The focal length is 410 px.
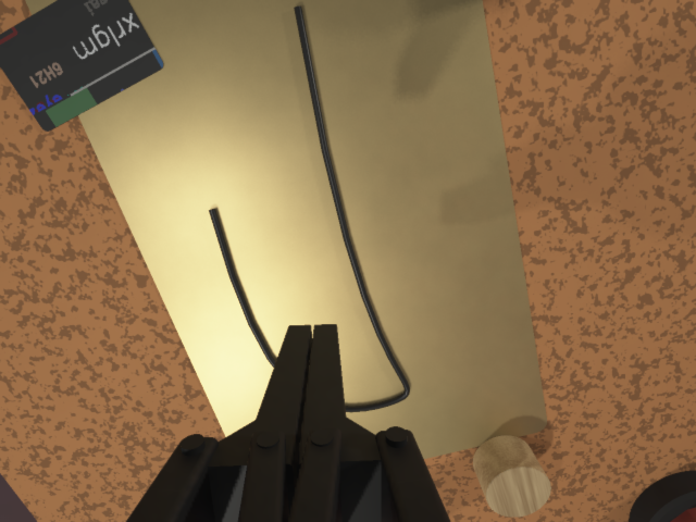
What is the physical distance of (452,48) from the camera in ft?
0.782

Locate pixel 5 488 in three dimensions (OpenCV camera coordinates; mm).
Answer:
(-432, 288, 515)

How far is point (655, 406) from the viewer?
320mm

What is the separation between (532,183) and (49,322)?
0.345 m

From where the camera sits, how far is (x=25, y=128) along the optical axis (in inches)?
9.79

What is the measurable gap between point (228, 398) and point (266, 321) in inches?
2.85

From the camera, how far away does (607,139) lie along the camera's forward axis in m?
0.257

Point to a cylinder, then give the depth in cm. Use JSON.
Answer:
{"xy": [511, 476], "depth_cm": 29.6}

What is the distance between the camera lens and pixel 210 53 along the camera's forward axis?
0.237m

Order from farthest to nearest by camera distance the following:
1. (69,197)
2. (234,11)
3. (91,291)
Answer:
(91,291), (69,197), (234,11)

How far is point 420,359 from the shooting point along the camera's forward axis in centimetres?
30.2

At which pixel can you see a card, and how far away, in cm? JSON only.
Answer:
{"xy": [76, 57], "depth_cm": 23.5}

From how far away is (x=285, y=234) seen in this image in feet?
0.889

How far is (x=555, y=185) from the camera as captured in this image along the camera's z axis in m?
0.265

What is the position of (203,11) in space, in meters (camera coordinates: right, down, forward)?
(-0.081, -0.141, 0.230)

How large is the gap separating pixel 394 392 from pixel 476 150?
183 mm

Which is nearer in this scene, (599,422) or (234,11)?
(234,11)

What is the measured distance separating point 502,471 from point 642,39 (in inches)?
11.59

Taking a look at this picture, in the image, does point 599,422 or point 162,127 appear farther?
point 599,422
